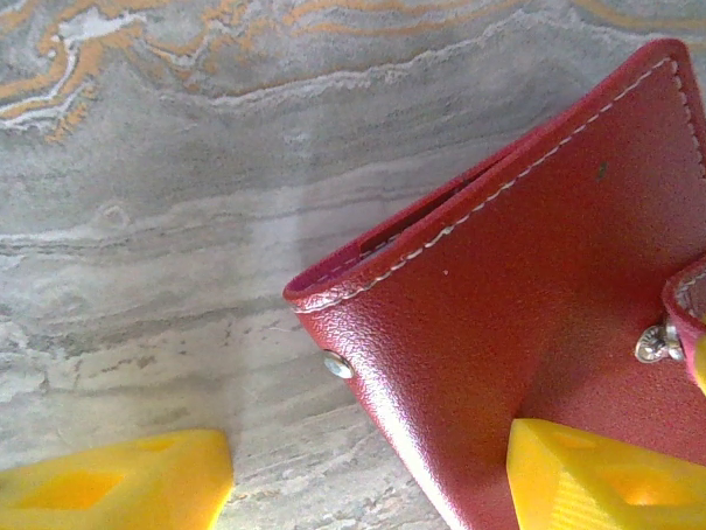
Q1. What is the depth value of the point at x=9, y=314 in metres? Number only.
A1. 0.073

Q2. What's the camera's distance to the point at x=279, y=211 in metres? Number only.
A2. 0.080

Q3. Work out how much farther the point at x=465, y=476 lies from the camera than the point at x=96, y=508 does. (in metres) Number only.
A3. 0.032

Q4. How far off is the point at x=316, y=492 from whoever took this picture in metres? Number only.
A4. 0.099

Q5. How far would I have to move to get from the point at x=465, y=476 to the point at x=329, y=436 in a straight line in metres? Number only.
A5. 0.028

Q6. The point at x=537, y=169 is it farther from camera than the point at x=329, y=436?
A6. No

